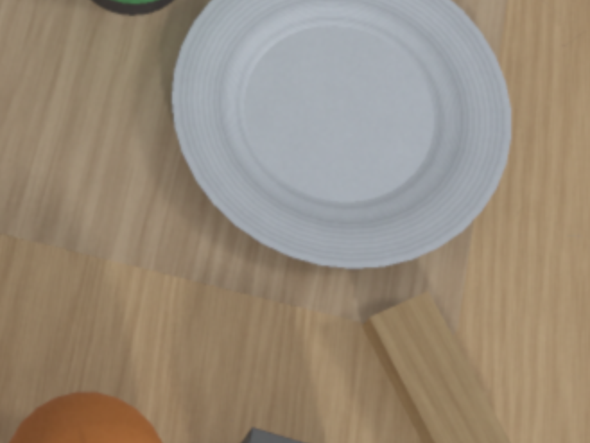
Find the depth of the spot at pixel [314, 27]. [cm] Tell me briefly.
Maybe 80.4 centimetres.
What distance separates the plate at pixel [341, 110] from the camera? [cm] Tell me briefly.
79.0 centimetres, roughly.
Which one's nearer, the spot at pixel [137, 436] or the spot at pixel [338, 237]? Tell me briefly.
Going with the spot at pixel [137, 436].
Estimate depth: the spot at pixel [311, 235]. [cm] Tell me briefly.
That's 75.4 centimetres.
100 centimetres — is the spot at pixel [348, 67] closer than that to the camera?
Yes.
